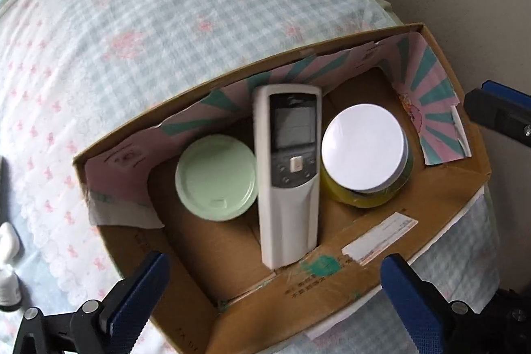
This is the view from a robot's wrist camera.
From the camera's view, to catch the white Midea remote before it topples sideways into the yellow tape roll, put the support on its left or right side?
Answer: right
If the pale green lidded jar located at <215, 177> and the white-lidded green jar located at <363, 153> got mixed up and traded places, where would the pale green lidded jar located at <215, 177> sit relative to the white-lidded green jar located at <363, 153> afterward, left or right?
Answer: right
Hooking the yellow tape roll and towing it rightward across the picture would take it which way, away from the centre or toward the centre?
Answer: away from the centre
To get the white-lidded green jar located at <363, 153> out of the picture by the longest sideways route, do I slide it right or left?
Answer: left
